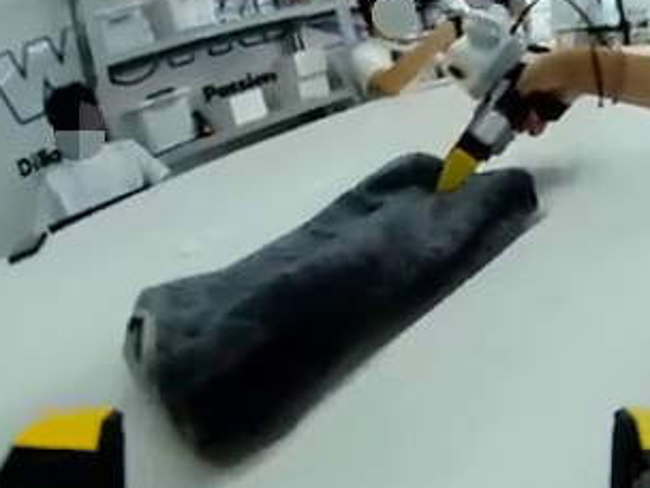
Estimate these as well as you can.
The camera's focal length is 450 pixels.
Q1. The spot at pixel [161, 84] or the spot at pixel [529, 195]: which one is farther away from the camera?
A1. In this photo, of the spot at pixel [161, 84] and the spot at pixel [529, 195], the more distant one is the spot at pixel [161, 84].

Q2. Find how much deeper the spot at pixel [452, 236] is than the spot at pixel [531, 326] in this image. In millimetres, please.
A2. The depth gap between the spot at pixel [531, 326] and the farther spot at pixel [452, 236] is 74mm.

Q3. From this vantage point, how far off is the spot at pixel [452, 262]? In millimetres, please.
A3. The camera is separated from the spot at pixel [452, 262] by 321mm.

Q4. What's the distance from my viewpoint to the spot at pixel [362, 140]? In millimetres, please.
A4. The camera is separated from the spot at pixel [362, 140] by 855mm.

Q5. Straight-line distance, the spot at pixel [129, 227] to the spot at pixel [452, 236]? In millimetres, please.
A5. The direct distance between the spot at pixel [129, 227] and the spot at pixel [452, 236] works out to 638mm.

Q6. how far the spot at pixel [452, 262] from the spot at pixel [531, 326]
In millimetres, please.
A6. The spot at pixel [452, 262] and the spot at pixel [531, 326] are 83mm apart.

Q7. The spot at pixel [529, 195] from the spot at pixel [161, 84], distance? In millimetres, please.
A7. The straight-line distance between the spot at pixel [529, 195] and the spot at pixel [161, 84] is 2610mm.

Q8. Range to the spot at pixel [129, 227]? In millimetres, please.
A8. Measured from the camera, the spot at pixel [129, 227] is 774mm away.

